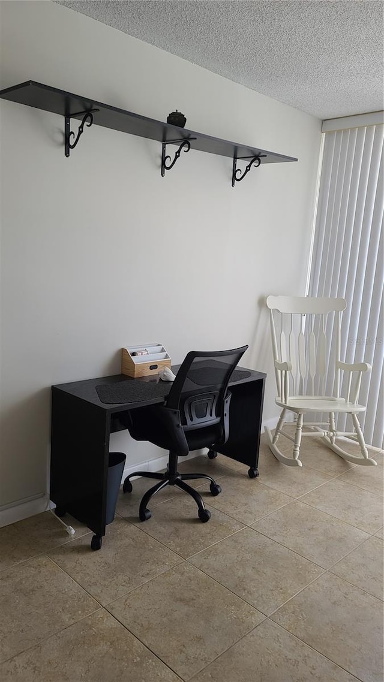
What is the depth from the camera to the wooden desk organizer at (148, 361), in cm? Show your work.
Edges: (120, 364), (170, 358)
True size parallel to the image plane ≈ 28.2 cm
Apparent size = √((170 − 120)² + (364 − 358)²) = 50 px
Focal length ≈ 540 px
Distance from the camera = focal length × true size ÷ apparent size = 540 × 28.2 ÷ 50 = 304.6 cm
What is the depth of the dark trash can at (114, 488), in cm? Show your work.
Edges: (117, 452), (112, 522)
True size parallel to the image plane ≈ 34.3 cm
Apparent size = √((117 − 112)² + (522 − 452)²) = 70 px
Distance from the camera = focal length × true size ÷ apparent size = 540 × 34.3 ÷ 70 = 264.6 cm
